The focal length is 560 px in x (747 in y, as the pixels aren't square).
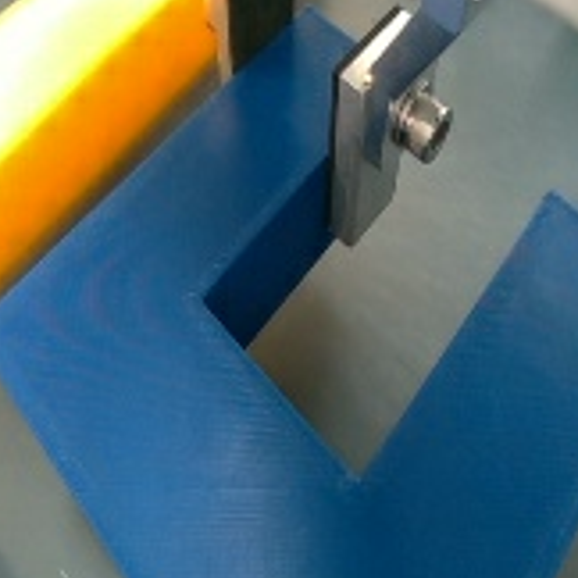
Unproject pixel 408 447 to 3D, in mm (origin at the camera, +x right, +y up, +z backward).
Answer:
(23, -23, -108)

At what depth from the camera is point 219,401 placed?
111 mm

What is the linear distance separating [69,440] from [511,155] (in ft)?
0.584

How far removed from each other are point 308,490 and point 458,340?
0.129 ft

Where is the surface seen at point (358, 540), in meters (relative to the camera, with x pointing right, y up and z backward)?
(0.012, -0.034, -0.101)

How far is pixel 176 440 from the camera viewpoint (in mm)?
108

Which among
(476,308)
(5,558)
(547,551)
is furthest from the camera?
(5,558)

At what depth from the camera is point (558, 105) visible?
8.91 inches

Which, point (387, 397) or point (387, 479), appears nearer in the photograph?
point (387, 479)

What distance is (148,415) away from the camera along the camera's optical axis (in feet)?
0.363

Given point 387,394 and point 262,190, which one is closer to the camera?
point 262,190

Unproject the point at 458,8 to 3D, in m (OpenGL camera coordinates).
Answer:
(0.036, 0.045, -0.117)

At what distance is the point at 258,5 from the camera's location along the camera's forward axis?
14.6cm

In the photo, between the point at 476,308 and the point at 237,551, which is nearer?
the point at 237,551

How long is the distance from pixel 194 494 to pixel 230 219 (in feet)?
0.159

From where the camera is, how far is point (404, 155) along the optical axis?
219 mm

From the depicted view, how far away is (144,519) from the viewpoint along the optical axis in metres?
0.103

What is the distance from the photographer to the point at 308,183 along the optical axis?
13.4 centimetres

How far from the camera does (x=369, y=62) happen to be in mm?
121

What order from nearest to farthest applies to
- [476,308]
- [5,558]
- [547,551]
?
1. [547,551]
2. [476,308]
3. [5,558]

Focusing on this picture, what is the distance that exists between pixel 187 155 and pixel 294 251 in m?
0.032

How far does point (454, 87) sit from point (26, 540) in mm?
197

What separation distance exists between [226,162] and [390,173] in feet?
0.136
